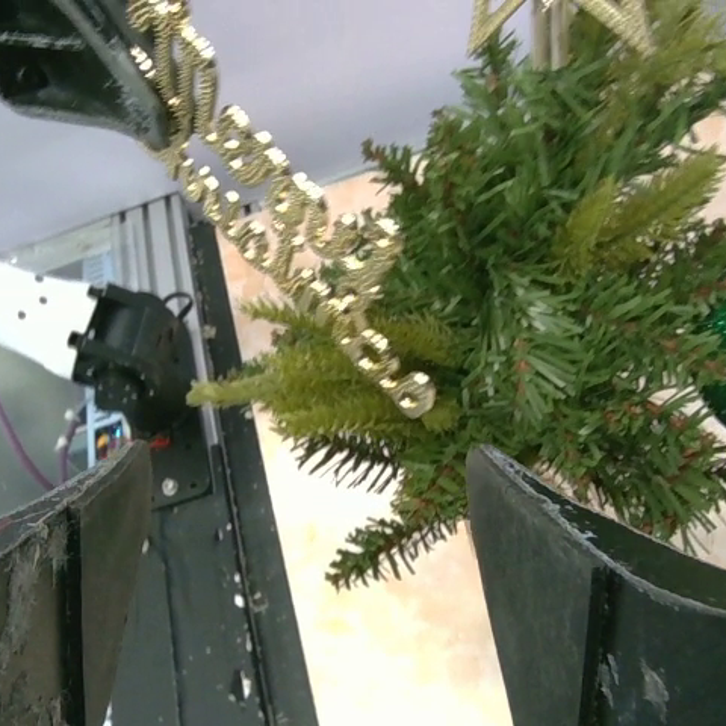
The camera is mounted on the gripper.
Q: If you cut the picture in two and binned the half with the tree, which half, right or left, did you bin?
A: Right
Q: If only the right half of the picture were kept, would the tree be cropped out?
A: No
